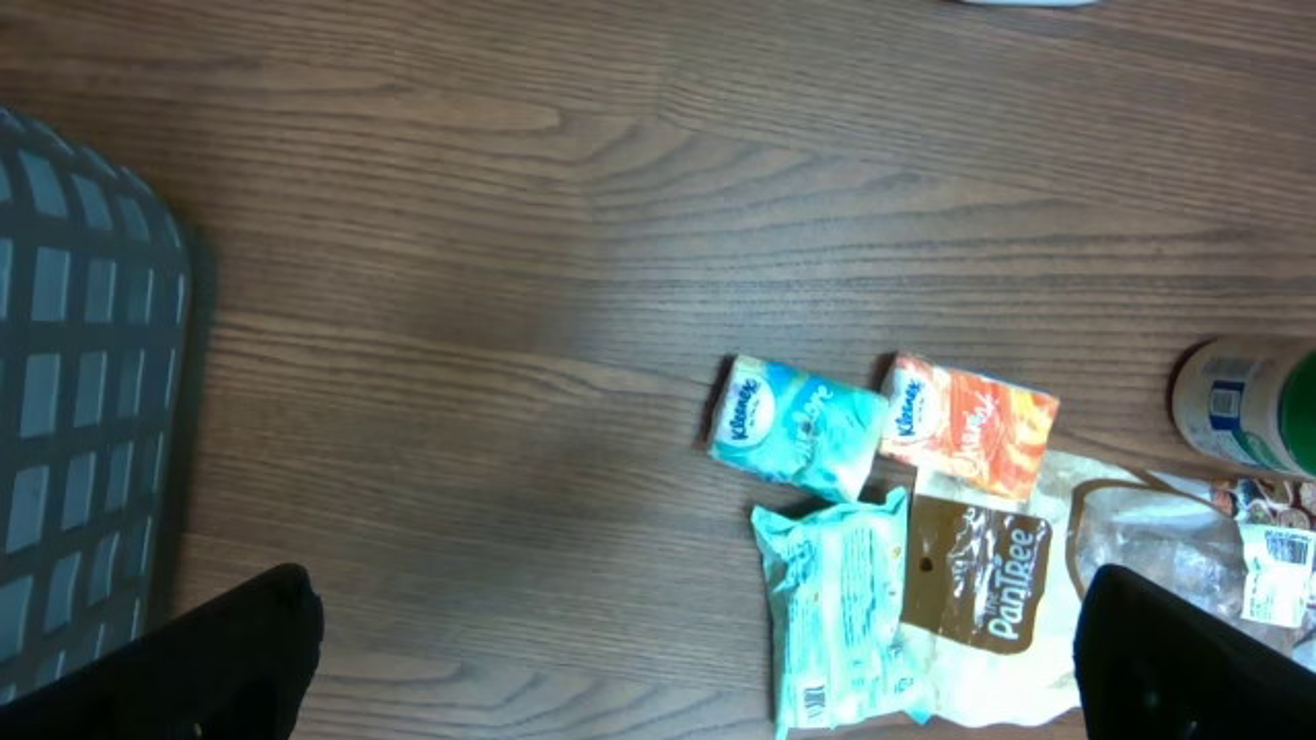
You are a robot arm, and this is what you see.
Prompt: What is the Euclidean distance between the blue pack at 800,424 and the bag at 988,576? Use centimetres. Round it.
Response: about 13 cm

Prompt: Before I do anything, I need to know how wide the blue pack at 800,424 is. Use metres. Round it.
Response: about 0.05 m

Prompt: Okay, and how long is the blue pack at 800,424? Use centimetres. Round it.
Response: about 8 cm

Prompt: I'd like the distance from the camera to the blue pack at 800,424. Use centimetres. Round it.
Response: about 31 cm

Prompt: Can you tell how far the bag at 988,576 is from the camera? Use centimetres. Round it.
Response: about 33 cm

